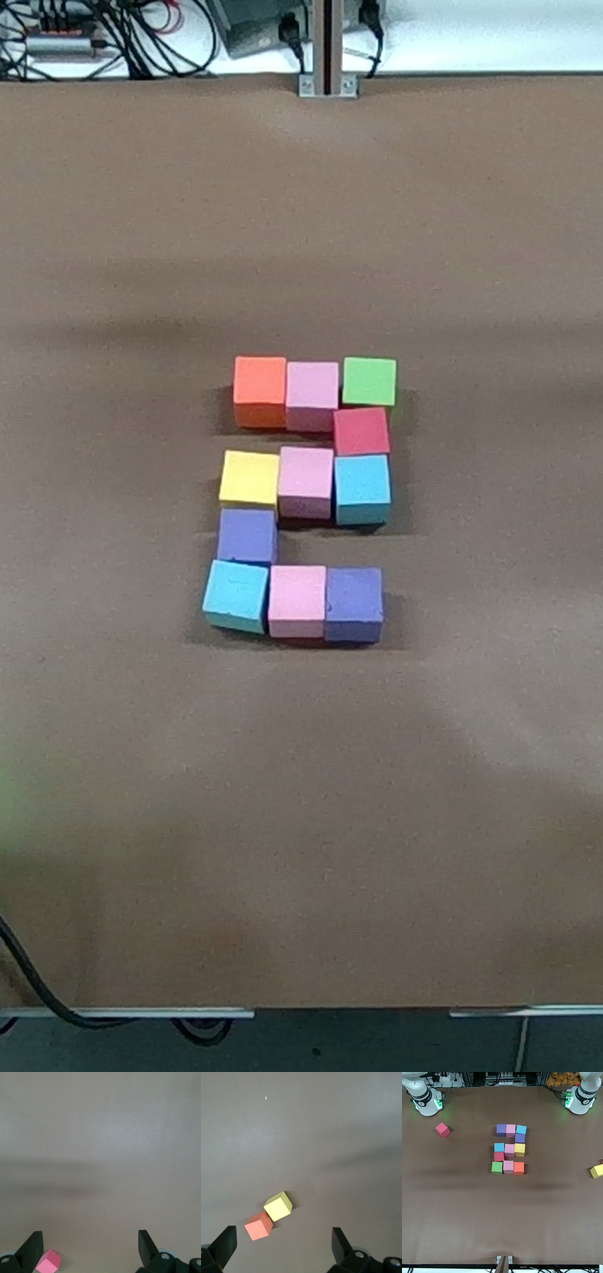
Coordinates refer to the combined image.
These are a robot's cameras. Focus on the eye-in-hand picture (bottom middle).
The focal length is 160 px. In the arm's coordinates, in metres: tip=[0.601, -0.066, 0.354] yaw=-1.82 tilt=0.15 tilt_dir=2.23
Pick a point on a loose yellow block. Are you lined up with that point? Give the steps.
Loose yellow block: pixel (278, 1205)
Going straight down, the gripper lands at: (302, 1170)
Error right in the image ≈ -0.071 m
Error up in the image ≈ -0.095 m
Image right, in the arm's axes = (cos(yaw), sin(yaw)) = (cos(-1.82), sin(-1.82)) = (-0.247, -0.969)
Image up, in the arm's axes = (-sin(yaw), cos(yaw)) = (0.969, -0.247)
Move = error right · image right + error up · image up = -0.071 · (-0.247, -0.969) + (-0.095) · (0.969, -0.247) = (-0.075, 0.092) m
Goal = tip + move = (0.601, -0.066) + (-0.075, 0.092) = (0.526, 0.026) m
Length of the move = √((-0.075)² + 0.092²) = 0.119 m
Lined up (within 0.02 m)? 0.119 ≥ 0.02, so no
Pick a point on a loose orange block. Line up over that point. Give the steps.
Loose orange block: pixel (259, 1225)
Going straight down, the gripper lands at: (302, 1170)
Error right in the image ≈ -0.135 m
Error up in the image ≈ -0.164 m
Image right, in the arm's axes = (cos(yaw), sin(yaw)) = (cos(-1.82), sin(-1.82)) = (-0.247, -0.969)
Image up, in the arm's axes = (-sin(yaw), cos(yaw)) = (0.969, -0.247)
Move = error right · image right + error up · image up = -0.135 · (-0.247, -0.969) + (-0.164) · (0.969, -0.247) = (-0.126, 0.171) m
Goal = tip + move = (0.601, -0.066) + (-0.126, 0.171) = (0.475, 0.105) m
Length of the move = √((-0.126)² + 0.171²) = 0.212 m
Lined up before the move (within 0.02 m)? 0.212 ≥ 0.02, so no
